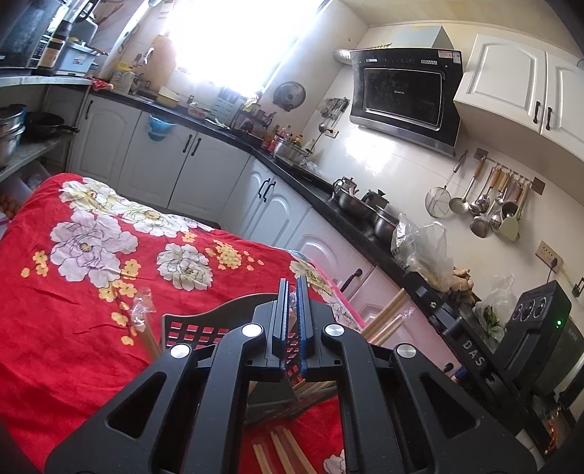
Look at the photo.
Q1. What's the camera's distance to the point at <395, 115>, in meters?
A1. 1.177 m

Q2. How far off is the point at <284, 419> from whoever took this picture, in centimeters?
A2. 22.3 cm

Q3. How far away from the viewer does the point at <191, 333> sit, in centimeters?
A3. 16.9 cm

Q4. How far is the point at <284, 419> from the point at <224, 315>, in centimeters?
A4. 17.9 cm

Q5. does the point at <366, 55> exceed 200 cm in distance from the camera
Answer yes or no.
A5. No

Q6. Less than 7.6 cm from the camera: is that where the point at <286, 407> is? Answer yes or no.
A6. No

